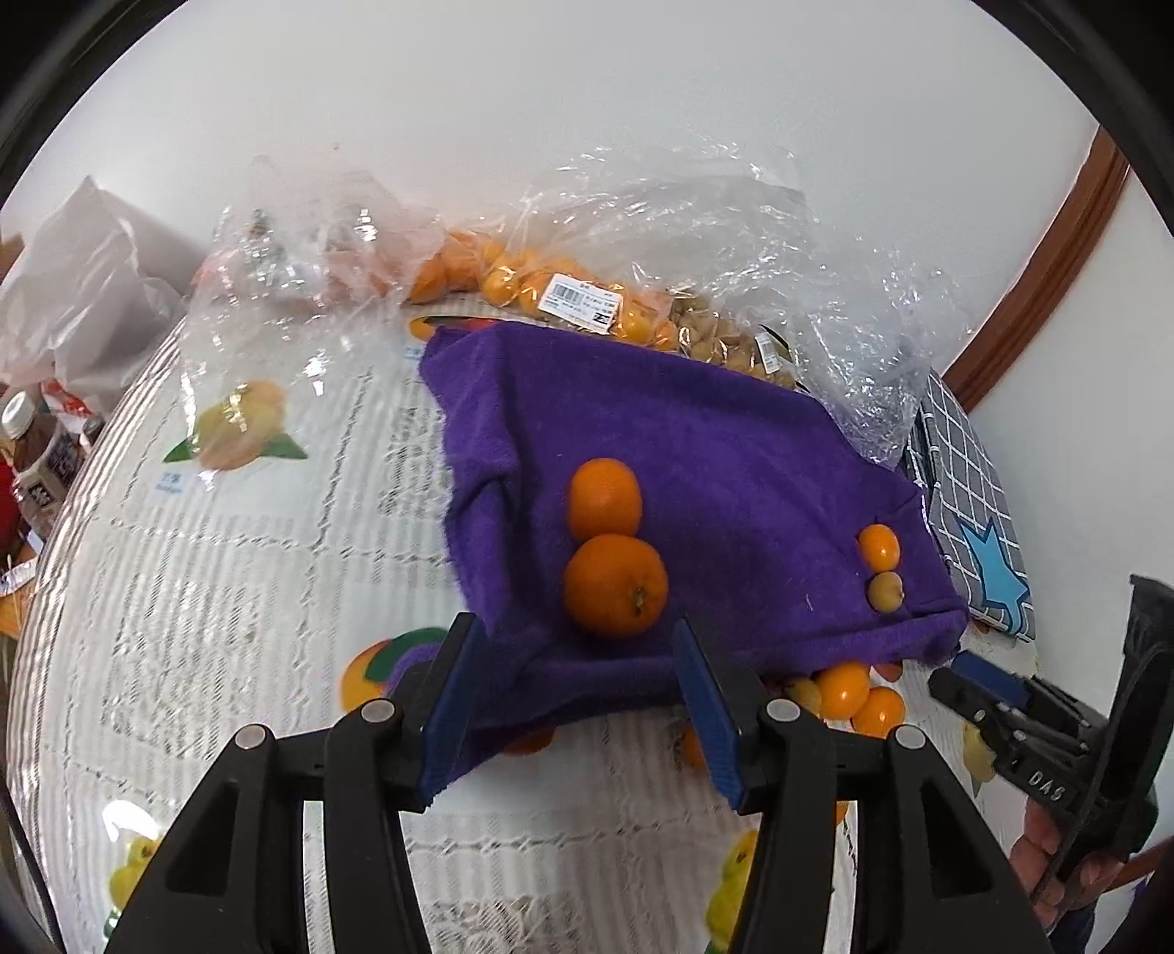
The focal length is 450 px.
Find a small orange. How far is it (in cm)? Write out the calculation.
Pixel: (605, 501)
Edge pixels: (567, 502), (641, 494)
Apparent size = √((641 - 567)² + (502 - 494)²) = 74 px
Physical size ≈ 3.2 cm
Depth = focal length · physical size / apparent size = 450 · 3.2 / 74 = 19.5 cm
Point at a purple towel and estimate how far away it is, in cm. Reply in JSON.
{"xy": [760, 498], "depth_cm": 28.0}
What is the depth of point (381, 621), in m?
0.165
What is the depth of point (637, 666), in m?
0.151
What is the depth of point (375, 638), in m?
0.160
